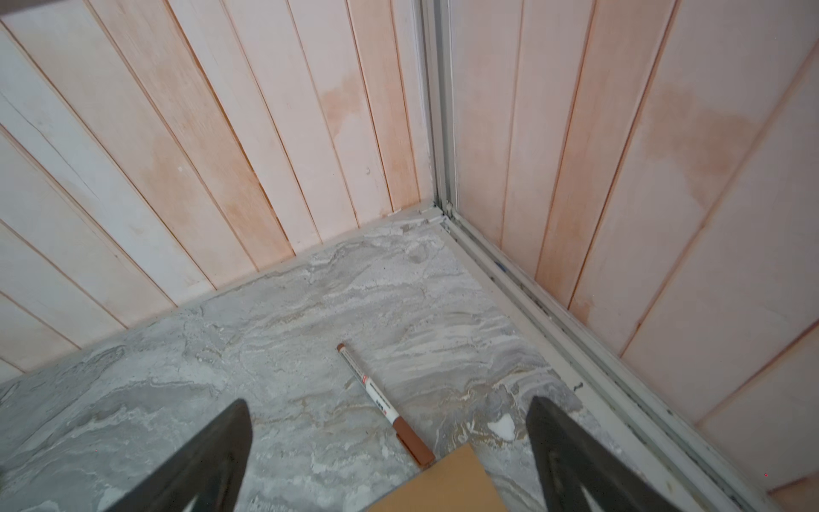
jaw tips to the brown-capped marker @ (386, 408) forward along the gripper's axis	0.120 meters
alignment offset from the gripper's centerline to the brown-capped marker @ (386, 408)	left by 0.008 meters, down by 0.159 meters
